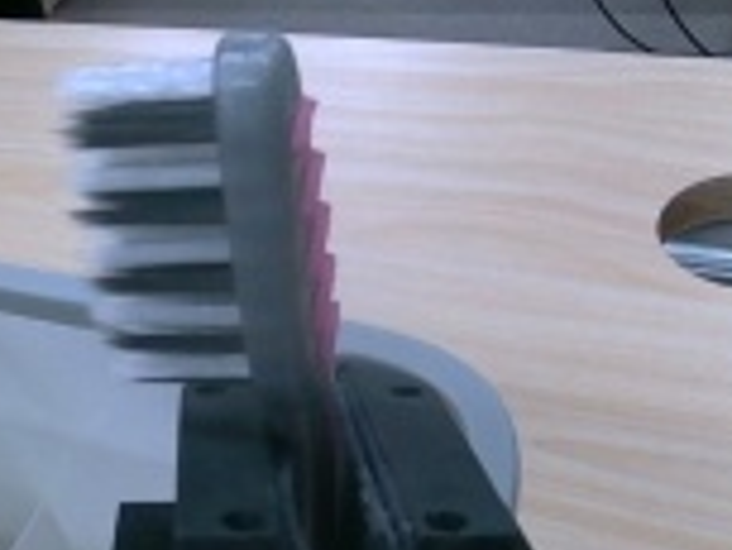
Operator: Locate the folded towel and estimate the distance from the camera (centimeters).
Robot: I can't answer that: there isn't a folded towel in the photo.
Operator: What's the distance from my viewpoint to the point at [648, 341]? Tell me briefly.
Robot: Looks like 29.2 cm.
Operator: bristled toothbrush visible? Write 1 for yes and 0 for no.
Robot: 1
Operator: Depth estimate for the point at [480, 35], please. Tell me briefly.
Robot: Estimated at 155.2 cm.
